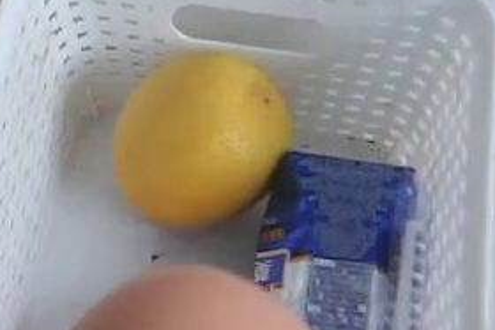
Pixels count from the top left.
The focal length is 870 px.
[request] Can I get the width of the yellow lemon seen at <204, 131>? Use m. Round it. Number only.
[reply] 0.06
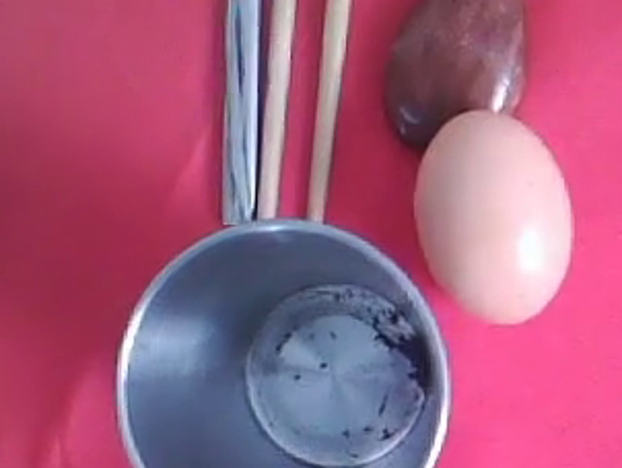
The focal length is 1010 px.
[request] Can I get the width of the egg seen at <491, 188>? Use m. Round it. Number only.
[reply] 0.04
